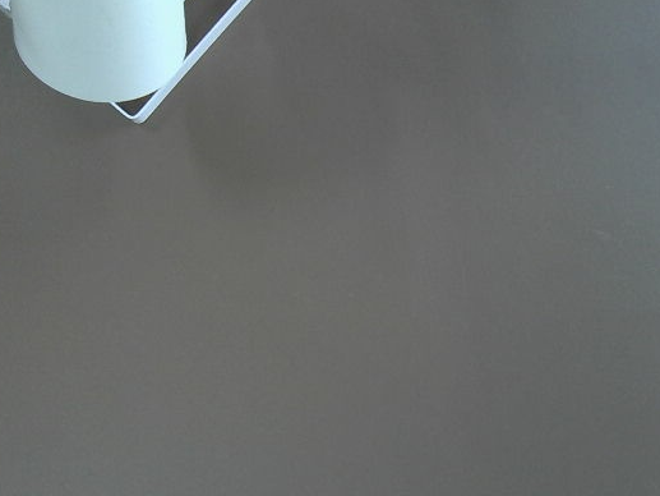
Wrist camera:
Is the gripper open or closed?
Can't tell, no gripper is clearly visible
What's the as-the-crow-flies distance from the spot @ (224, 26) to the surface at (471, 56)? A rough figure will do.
Around 14 cm
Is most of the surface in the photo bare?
Yes, most of it is bare
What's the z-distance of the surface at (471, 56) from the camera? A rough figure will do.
Around 33 cm
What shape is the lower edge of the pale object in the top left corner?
Curved, like part of a circle
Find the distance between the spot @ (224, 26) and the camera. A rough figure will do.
Around 32 cm
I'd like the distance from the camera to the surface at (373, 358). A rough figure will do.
Around 33 cm
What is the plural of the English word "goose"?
Geese
